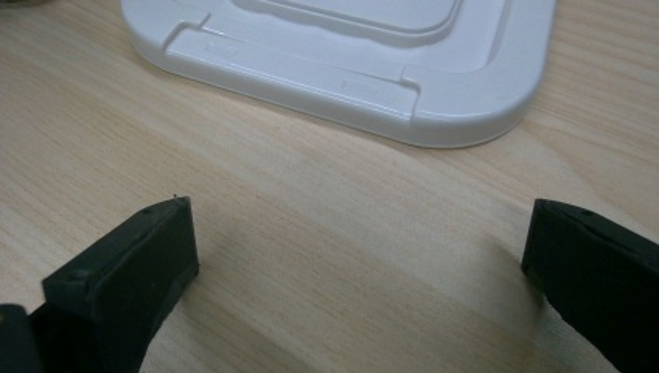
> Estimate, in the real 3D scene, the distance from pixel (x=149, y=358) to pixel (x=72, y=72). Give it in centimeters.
roughly 11.5 cm
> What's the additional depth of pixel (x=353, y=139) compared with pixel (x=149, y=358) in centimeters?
roughly 3.1 cm
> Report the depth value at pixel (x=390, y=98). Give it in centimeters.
roughly 11.1 cm
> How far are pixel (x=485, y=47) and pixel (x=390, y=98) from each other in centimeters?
roughly 5.0 cm
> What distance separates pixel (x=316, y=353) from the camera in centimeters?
roughly 8.6 cm
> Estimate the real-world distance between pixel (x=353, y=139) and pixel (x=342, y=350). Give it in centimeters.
roughly 6.6 cm
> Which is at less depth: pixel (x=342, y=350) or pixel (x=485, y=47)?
pixel (x=342, y=350)
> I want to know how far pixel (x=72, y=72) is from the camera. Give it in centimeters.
roughly 13.2 cm
